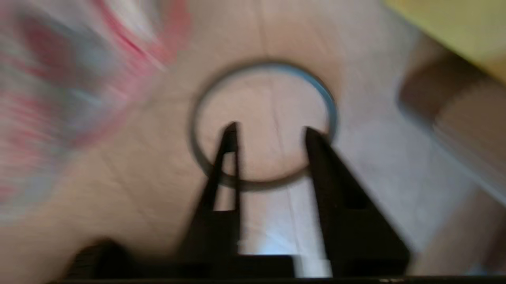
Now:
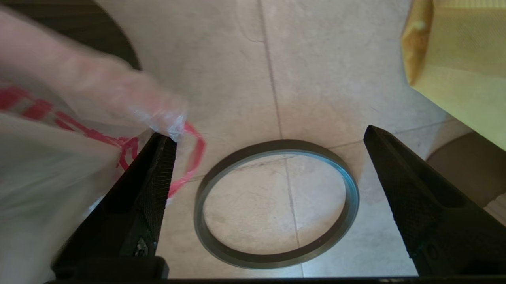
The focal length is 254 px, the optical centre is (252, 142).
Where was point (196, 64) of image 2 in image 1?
out of view
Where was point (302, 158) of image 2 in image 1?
[286, 78]
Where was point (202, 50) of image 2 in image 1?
out of view
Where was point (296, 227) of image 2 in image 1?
[282, 151]
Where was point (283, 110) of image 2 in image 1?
[266, 26]
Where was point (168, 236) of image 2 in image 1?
[166, 156]
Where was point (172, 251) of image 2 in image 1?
[170, 174]
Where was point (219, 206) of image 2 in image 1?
[211, 127]
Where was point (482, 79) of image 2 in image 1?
out of view
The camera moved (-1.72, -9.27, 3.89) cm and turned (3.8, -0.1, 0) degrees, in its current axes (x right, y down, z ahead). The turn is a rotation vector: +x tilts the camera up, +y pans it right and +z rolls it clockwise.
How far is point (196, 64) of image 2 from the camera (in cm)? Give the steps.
Match in image 1: out of view, so can't triangulate
Estimated depth ≈ 26.6 cm
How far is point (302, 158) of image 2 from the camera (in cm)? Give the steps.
Match in image 1: (286, 78)
Lens distortion: small
Without the rotation = (286, 78) rotated by (-3.8, 0.1, 0) degrees = (286, 96)
Shift in y = 96 - 158 = -62 px
Pixels from centre = 96 - 142 = -46 px
Depth = (focal length × move down - pixels from centre × move ahead) / shift = (254 × (-9.27) - (-46) × 3.89) / (-62) = (-2354.58 - (-178.94)) / (-62) = -2175.64 / (-62) = 35.1 cm
